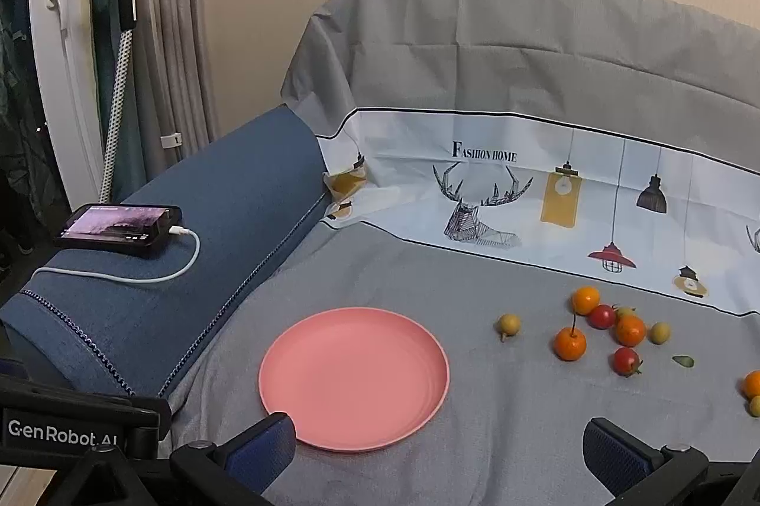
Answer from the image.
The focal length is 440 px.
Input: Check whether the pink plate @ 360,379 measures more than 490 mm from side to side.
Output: No
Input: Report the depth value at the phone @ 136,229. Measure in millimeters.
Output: 382 mm
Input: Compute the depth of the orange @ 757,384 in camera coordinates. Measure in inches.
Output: 17.7 in
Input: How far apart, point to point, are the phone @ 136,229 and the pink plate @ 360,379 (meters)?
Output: 0.296 m
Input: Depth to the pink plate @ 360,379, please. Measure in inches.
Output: 18.4 in
